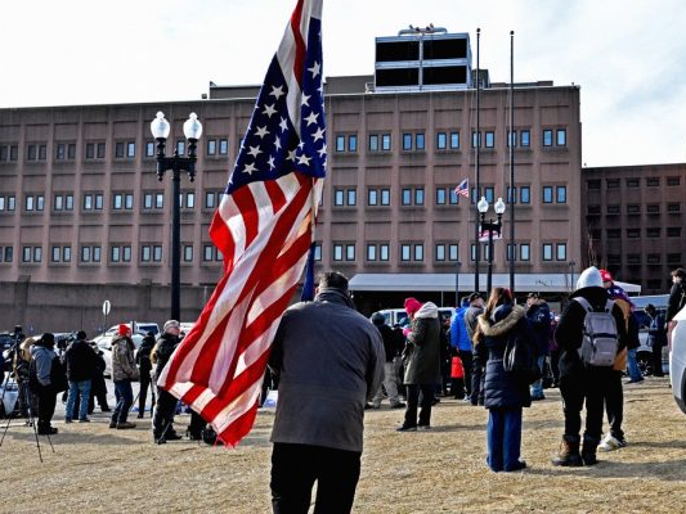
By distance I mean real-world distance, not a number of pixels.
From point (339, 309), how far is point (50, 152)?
232 feet

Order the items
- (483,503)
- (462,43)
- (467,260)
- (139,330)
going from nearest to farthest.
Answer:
1. (483,503)
2. (139,330)
3. (467,260)
4. (462,43)

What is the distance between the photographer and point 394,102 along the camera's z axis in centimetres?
6553

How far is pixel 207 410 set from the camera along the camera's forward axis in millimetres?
5316

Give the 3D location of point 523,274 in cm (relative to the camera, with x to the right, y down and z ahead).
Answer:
(1246, 120, 6135)

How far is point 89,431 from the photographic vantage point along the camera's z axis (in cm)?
1591

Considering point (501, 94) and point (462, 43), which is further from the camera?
point (462, 43)

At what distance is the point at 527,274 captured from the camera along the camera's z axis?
2415 inches

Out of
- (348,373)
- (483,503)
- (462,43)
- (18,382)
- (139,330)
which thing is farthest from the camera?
(462,43)

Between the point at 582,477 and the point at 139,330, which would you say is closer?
the point at 582,477

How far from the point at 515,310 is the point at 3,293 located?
56337 mm

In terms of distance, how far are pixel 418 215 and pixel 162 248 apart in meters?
19.6

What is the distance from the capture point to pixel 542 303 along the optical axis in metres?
14.2

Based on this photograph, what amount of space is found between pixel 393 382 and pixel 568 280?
4308 centimetres

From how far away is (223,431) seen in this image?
5327 mm

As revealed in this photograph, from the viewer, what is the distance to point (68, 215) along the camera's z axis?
70.1 meters

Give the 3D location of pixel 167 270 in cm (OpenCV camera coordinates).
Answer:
(-1330, 103, 6769)

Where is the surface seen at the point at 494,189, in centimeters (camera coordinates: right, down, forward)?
(1070, -476, 6253)

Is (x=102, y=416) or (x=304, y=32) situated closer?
(x=304, y=32)

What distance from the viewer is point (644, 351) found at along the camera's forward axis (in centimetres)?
2515

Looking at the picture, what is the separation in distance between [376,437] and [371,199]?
53.1 m

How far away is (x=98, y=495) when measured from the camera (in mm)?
9596

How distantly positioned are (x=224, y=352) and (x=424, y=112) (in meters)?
60.9
